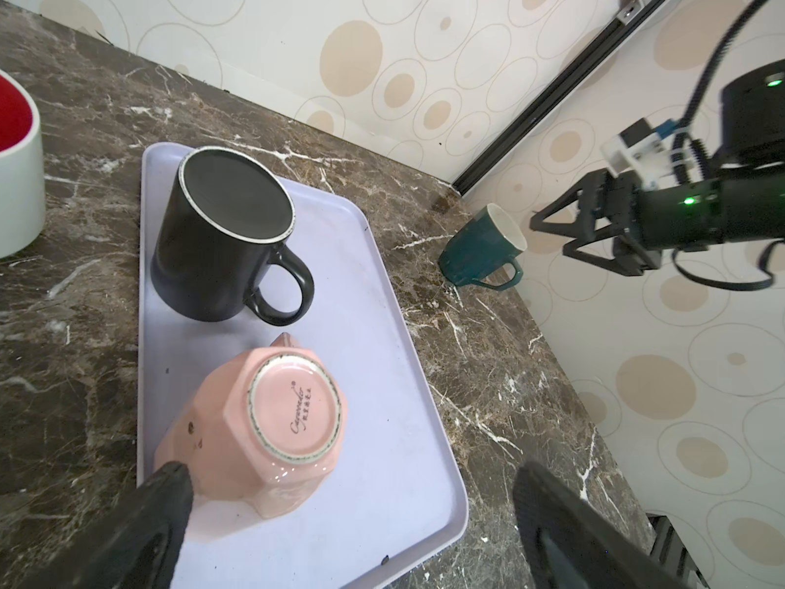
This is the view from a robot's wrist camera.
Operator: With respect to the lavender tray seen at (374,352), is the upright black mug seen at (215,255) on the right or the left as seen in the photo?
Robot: left
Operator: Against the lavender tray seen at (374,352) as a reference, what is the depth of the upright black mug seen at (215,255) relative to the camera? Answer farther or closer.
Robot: closer
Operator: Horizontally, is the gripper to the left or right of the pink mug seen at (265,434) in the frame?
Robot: right
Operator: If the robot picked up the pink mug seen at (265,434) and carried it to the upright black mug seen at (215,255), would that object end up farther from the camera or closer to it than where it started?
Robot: farther
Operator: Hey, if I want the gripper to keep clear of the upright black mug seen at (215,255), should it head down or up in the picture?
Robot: down
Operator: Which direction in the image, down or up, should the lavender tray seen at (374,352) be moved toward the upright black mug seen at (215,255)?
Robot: up
